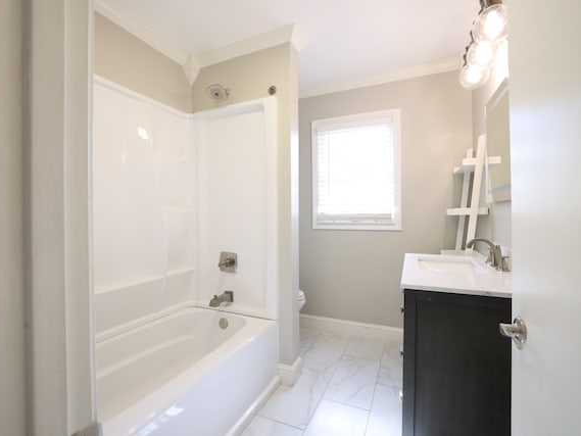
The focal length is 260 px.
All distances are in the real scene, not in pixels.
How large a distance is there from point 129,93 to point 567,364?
2262 millimetres

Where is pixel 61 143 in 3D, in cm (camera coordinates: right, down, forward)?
(-28, -9, 30)

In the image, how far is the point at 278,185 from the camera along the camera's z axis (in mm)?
1830

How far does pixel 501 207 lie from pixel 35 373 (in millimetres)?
2044

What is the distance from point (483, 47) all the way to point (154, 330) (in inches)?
106

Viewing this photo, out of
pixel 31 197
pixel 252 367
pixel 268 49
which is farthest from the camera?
pixel 268 49

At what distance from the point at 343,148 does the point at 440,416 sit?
2.13 meters

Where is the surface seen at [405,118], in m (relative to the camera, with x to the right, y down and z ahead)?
(1.04, -0.90, 2.35)

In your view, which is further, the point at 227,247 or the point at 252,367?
the point at 227,247

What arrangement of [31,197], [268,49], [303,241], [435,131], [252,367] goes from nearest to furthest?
[31,197]
[252,367]
[268,49]
[435,131]
[303,241]

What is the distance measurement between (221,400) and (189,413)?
219 mm

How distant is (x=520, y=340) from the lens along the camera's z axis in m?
0.70

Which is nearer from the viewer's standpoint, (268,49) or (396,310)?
(268,49)

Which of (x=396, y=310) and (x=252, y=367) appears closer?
(x=252, y=367)

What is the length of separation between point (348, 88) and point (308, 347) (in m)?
2.47

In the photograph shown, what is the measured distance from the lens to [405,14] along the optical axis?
5.59 feet

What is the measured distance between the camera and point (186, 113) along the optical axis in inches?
82.1

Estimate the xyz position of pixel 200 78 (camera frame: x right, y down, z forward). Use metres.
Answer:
(-0.75, -1.17, 2.12)

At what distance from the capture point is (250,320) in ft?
5.94

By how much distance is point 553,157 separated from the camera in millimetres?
545

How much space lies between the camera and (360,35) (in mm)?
1889

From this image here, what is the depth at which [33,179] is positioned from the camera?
272 mm

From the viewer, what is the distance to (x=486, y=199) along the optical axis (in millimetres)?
1836
